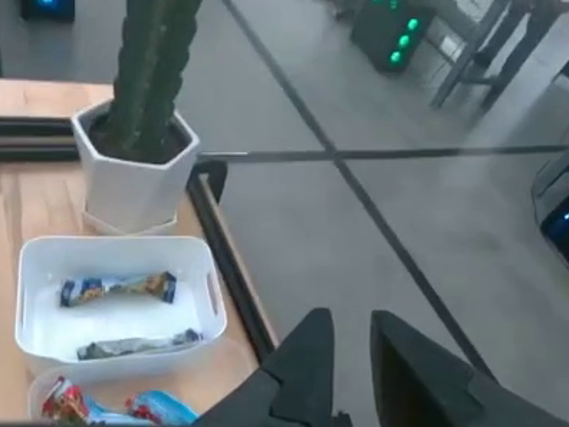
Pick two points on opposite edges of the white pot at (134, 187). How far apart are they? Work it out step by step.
True size ≈ 12.4 cm
Opposite edges: (82, 167), (191, 167)
Size in the image = 191 − 82 = 109 px
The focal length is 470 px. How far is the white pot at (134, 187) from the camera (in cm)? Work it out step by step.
Distance from the camera = focal length × true size / size in the image = 470 × 12.4 / 109 = 53.5 cm
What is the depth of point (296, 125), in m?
2.588
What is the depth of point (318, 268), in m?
1.935
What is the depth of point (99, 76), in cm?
224.6
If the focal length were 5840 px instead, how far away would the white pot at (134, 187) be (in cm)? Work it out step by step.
Distance from the camera = focal length × true size / size in the image = 5840 × 12.4 / 109 = 664.4 cm
